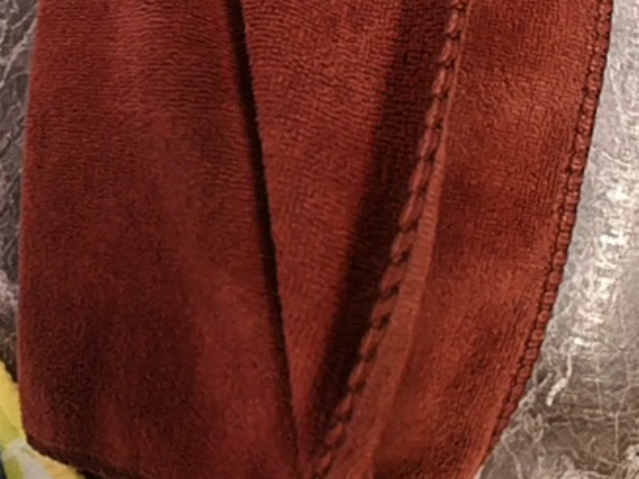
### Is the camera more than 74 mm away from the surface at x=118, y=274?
yep

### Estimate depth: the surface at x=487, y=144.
It's roughly 116 mm from the lens.

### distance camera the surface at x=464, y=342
Looks like 123 mm.

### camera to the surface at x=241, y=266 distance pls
About 122 mm.

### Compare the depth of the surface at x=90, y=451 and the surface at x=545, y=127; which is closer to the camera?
the surface at x=545, y=127

